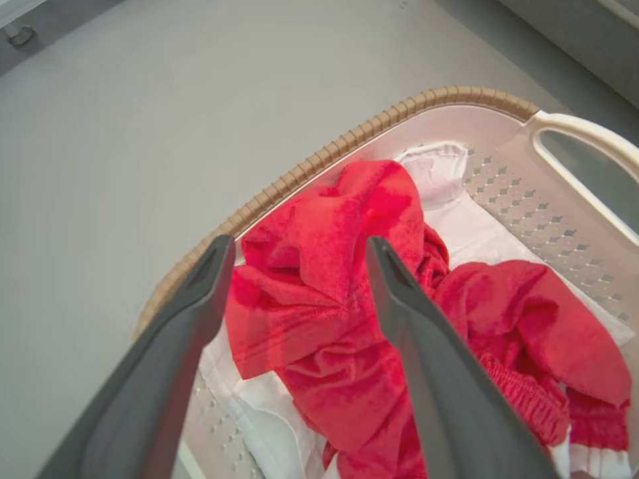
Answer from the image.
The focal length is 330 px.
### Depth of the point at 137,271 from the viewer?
32.7 cm

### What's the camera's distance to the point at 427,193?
27.3 cm

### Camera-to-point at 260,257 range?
18.9 cm

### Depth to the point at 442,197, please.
28.2 cm

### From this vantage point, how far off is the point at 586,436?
17.1 cm

